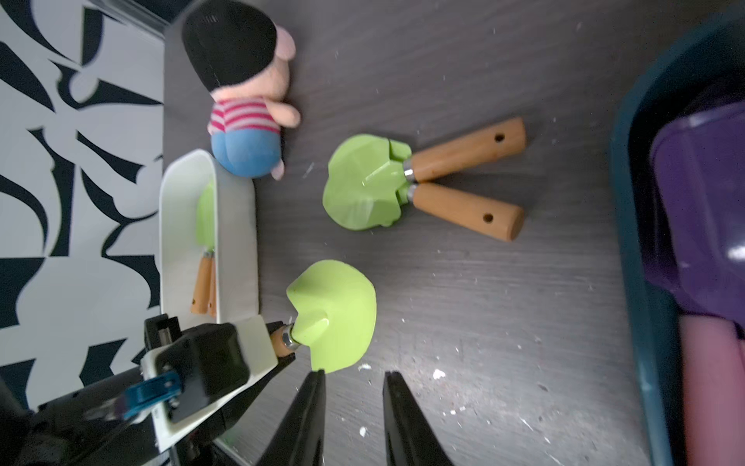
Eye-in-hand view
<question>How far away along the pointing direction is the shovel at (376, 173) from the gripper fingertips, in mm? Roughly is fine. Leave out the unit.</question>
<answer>177</answer>
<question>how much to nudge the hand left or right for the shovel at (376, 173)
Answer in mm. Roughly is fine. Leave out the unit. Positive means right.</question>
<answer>+13</answer>
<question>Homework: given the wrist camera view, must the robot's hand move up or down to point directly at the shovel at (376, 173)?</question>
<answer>up</answer>
